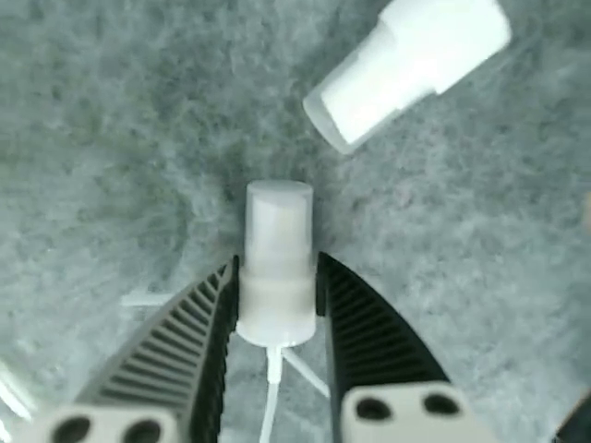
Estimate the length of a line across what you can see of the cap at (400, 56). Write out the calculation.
Physical size ≈ 2.0 cm
Opposite edges: (377, 25), (428, 94)
Size in pixels = √((428 − 377)² + (94 − 25)²) = 86 px
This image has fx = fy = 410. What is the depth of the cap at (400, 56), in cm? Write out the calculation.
Depth = focal length × physical size ÷ size in pixels = 410 × 2.0 ÷ 86 = 9.5 cm
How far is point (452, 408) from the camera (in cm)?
7.5
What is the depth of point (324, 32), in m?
0.096
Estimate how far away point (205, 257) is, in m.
0.128
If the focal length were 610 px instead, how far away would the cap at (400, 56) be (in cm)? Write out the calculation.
Depth = focal length × physical size ÷ size in pixels = 610 × 2.0 ÷ 86 = 14.2 cm
